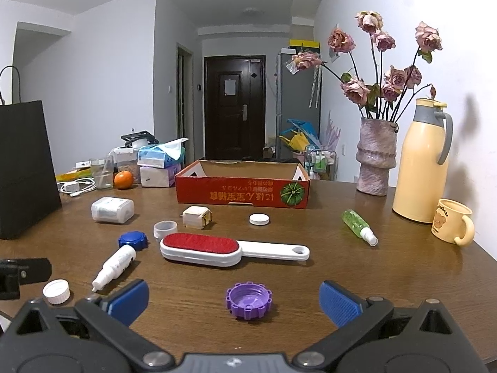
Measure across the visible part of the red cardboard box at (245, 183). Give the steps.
Physical span ~ 32.3 cm
Edges: (175, 180), (309, 186)
Span in the image = sqrt((309 - 175)**2 + (186 - 180)**2) = 134 px
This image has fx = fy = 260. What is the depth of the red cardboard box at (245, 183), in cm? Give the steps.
Distance from the camera = focal length * physical span / span in the image = 260 * 32.3 / 134 = 62.7 cm
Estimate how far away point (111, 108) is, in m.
2.79
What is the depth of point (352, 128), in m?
1.74
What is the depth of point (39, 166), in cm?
56.6
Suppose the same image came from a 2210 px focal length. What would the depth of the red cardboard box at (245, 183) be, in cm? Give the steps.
Distance from the camera = focal length * physical span / span in the image = 2210 * 32.3 / 134 = 532.7 cm
